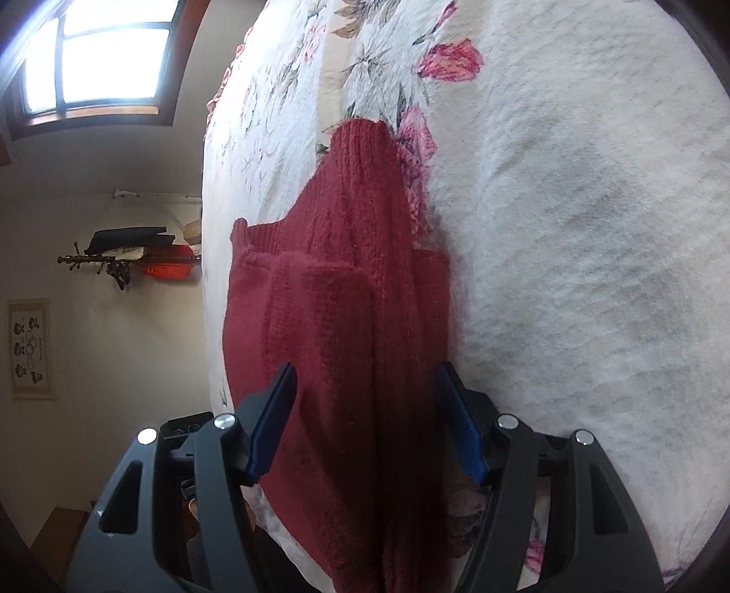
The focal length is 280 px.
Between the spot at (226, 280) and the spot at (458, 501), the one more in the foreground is the spot at (458, 501).
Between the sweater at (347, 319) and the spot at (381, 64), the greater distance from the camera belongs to the spot at (381, 64).
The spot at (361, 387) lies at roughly 4 in from the camera.
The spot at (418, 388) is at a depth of 4 in.
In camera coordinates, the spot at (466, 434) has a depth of 3 in.
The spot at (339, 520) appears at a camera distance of 4 in.
